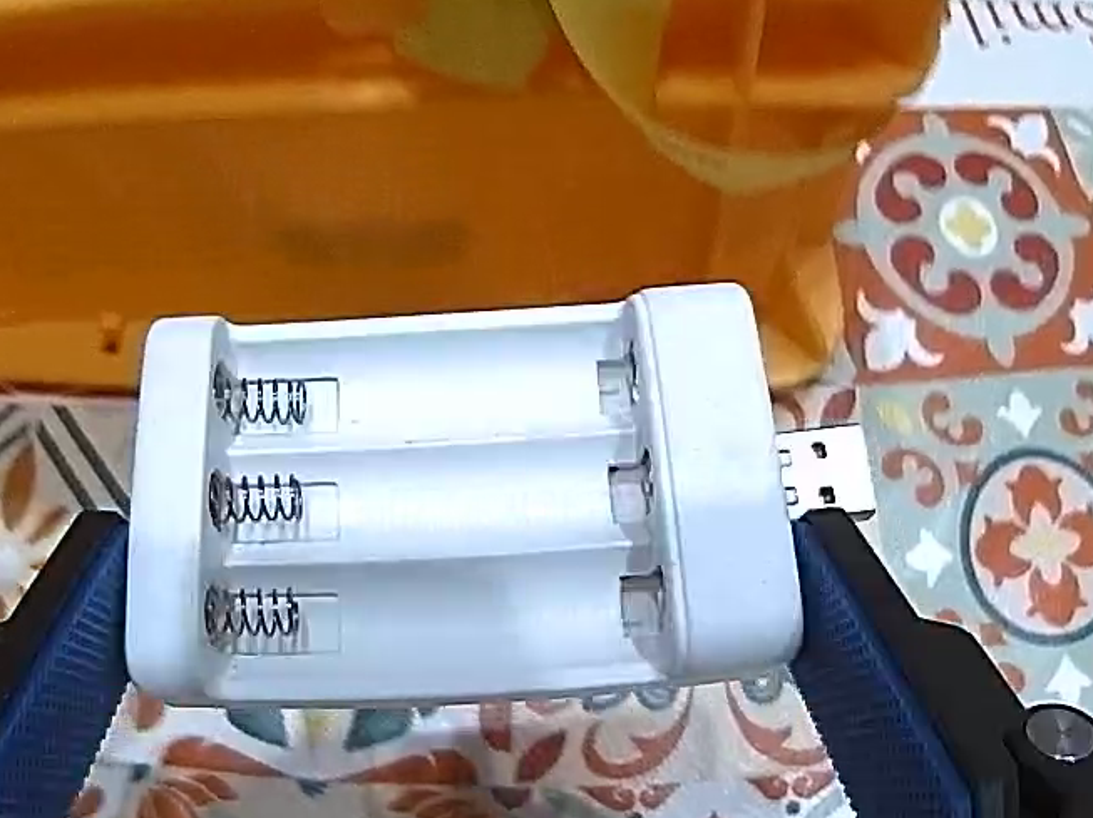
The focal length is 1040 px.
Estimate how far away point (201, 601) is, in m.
0.107
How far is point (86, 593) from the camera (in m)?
0.100
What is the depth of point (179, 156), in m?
0.199
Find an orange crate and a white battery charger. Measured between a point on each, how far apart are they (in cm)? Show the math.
Orange crate: at (280, 46), depth ≈ 17.2 cm
White battery charger: at (456, 506), depth ≈ 11.5 cm
Difference in the image plane ≈ 7.1 cm
Depth difference = 17.2 - 11.5 = 5.7 cm
Straight-line distance = √(difference in the image plane² + depth difference²) = √(7.1² + 5.7²) = 9.1 cm
